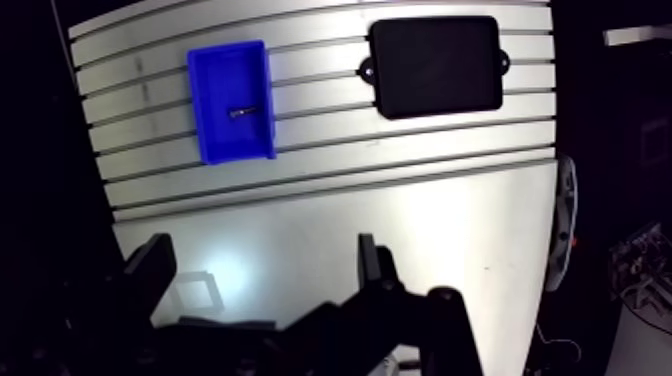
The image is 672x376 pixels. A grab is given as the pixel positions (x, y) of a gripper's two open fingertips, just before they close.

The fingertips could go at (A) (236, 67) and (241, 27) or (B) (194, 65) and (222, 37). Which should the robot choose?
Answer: A

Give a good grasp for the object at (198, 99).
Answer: [[252, 98], [285, 98]]

